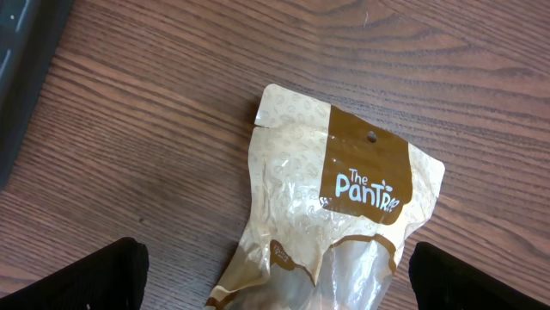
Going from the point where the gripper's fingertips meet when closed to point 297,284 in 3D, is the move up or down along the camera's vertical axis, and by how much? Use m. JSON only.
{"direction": "down", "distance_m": 0.047}

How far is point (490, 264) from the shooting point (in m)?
0.216

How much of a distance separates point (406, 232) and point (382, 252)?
0.024 meters

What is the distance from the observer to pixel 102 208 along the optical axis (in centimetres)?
20.5

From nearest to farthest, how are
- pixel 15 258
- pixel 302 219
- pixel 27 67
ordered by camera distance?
pixel 302 219
pixel 27 67
pixel 15 258

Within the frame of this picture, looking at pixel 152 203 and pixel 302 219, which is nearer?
pixel 302 219

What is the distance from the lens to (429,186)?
20.2 centimetres

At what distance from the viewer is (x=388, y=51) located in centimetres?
21.5

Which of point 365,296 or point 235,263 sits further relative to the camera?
point 235,263

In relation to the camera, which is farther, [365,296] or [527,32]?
[527,32]

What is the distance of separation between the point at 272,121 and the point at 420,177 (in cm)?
11.3

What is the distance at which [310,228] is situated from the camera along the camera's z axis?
0.509ft

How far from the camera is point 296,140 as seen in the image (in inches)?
6.30

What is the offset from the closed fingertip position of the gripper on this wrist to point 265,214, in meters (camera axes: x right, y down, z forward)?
(-0.005, 0.001, 0.071)

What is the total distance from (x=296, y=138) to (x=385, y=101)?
96 mm

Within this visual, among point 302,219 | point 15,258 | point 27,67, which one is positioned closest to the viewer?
point 302,219

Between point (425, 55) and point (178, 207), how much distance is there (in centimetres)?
22.2

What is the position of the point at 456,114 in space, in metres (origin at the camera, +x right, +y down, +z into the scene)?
(0.141, -0.032, 0.216)

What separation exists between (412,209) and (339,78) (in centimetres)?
10.7

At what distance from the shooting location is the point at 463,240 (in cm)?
21.5

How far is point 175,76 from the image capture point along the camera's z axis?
20.8cm

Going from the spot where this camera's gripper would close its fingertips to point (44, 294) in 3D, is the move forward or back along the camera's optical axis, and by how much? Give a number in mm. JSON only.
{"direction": "back", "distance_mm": 37}

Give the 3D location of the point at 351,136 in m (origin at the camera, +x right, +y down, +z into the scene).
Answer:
(0.046, -0.012, 0.172)

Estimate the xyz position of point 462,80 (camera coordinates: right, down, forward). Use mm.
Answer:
(146, -59, 217)

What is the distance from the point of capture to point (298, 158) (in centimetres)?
15.7

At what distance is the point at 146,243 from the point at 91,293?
146 mm

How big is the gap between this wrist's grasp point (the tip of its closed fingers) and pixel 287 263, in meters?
0.092
